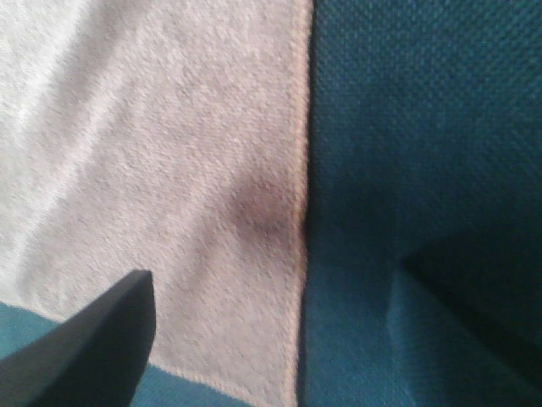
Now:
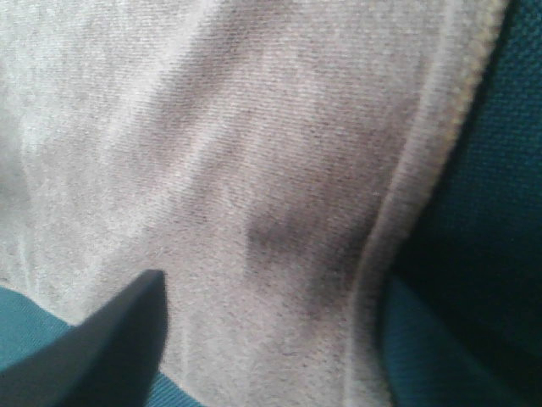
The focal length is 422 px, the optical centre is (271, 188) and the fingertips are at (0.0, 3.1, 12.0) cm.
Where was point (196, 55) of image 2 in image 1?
[81, 34]
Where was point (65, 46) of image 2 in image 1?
out of view
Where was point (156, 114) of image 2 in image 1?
[56, 93]
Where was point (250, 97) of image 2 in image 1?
[131, 68]
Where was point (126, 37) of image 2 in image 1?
[26, 27]
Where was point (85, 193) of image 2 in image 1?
[7, 177]
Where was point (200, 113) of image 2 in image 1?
[92, 87]
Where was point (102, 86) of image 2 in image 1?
[10, 75]
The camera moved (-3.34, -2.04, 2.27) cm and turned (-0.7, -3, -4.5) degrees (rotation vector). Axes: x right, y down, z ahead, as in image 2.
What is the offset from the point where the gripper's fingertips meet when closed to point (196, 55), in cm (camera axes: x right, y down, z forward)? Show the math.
Same point in image 1: (81, 34)
Lens distortion: small
Without the rotation = (81, 34) rotated by (0.7, 3, 4.5) degrees = (119, 18)
Disparity in x = 119 - 196 = -77 px
Pixels from centre = 119 - 271 = -152 px
Depth = (focal length × move right - pixels from centre × move ahead) / disparity = (422 × (-3.34) - (-152) × 2.27) / (-77) = (-1409.48 - (-345.04)) / (-77) = -1064.44 / (-77) = 13.8 cm
Right of the camera = (x - centre x) × depth / focal length = (196 - 271) × 13.8 / 422 = -2.5 cm
Down from the camera = (y - centre y) × depth / focal length = (55 - 188) × 13.8 / 422 = -4.3 cm
From the fingertips = (right, down, depth) - fingertips = (-2.5, -4.3, 13.8) - (0.0, 3.1, 12.0) = (-2.5, -7.4, 1.8) cm
Between the fingers? no
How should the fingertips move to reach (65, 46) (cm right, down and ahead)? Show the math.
Same point in image 1: out of view, so can't triangulate
Depth ≈ 18.3 cm
Right of the camera = (x - centre x) × depth / focal length = (65 - 271) × 18.3 / 422 = -8.9 cm
Down from the camera = (y - centre y) × depth / focal length = (46 - 188) × 18.3 / 422 = -6.2 cm
From the fingertips = (right, down, depth) - fingertips = (-8.9, -6.2, 18.3) - (0.0, 3.1, 12.0) = (-8.9, -9.3, 6.3) cm
Between the fingers? no
